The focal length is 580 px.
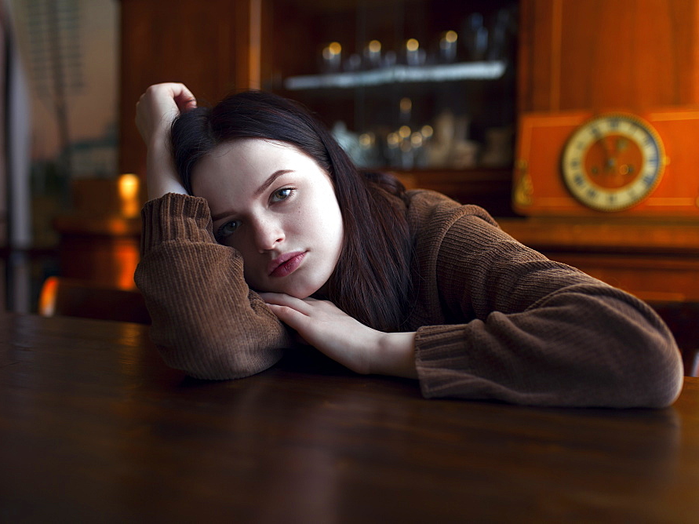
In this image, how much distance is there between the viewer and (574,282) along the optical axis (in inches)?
22.5

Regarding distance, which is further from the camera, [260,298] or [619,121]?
[619,121]

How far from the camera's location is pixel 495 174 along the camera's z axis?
2261 mm

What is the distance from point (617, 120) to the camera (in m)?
1.87

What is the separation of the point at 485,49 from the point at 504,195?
0.60m

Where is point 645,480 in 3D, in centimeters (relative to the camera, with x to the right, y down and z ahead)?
(18, 13, 34)

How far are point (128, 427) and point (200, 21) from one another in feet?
8.20

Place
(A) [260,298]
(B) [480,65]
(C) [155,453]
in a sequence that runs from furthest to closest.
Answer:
(B) [480,65] > (A) [260,298] > (C) [155,453]

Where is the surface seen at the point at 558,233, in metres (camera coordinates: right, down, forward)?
(0.63, -0.09, 1.74)

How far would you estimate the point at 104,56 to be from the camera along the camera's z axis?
324 centimetres

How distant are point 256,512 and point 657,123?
193 cm

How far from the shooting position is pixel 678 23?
1870 millimetres

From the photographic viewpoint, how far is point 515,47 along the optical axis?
7.43 ft

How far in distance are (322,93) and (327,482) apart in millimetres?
2539

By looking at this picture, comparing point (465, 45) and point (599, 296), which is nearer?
point (599, 296)

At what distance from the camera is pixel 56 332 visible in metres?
0.81

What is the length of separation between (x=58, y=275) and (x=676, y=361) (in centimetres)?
315

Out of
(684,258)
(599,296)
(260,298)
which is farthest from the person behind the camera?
(684,258)

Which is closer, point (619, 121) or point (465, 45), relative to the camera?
point (619, 121)

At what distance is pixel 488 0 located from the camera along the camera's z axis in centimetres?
242

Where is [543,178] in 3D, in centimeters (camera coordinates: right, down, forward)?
(67, -29, 199)

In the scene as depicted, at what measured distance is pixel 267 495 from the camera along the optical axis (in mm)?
321

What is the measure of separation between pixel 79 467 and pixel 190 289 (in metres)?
0.29
